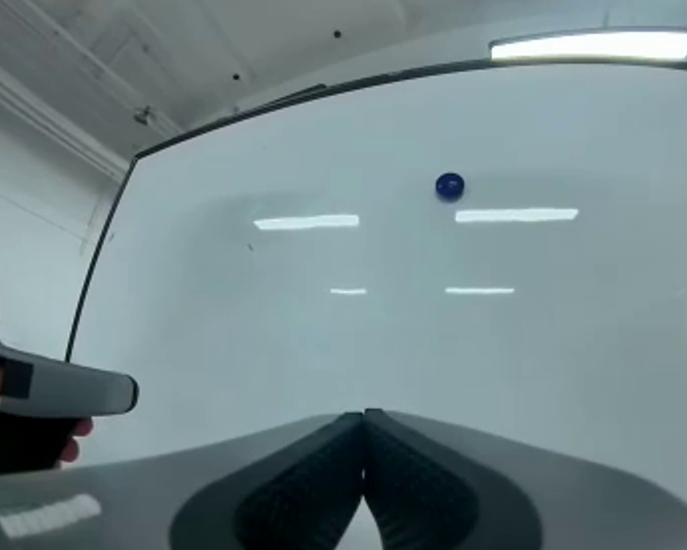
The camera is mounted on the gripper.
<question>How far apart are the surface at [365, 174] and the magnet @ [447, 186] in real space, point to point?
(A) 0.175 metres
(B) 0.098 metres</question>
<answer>B</answer>
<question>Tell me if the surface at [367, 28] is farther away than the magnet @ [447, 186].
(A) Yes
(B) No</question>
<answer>A</answer>
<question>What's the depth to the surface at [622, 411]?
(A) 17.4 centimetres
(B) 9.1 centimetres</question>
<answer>A</answer>
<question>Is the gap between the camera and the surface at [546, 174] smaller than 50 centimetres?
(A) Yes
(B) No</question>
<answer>A</answer>
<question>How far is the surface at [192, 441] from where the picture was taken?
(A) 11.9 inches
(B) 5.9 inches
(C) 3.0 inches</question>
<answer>A</answer>
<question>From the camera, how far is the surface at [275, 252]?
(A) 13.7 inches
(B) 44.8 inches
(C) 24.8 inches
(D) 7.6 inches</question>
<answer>A</answer>
